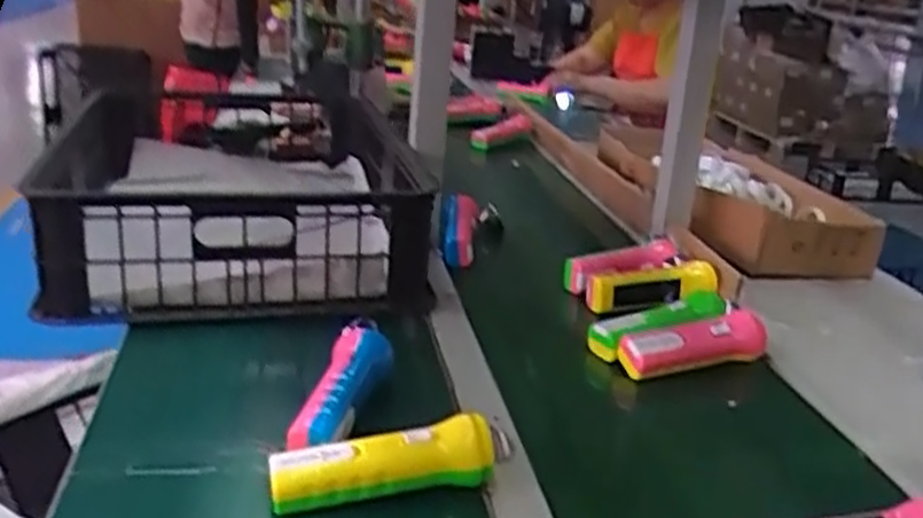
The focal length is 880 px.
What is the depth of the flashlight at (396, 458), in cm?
63.7
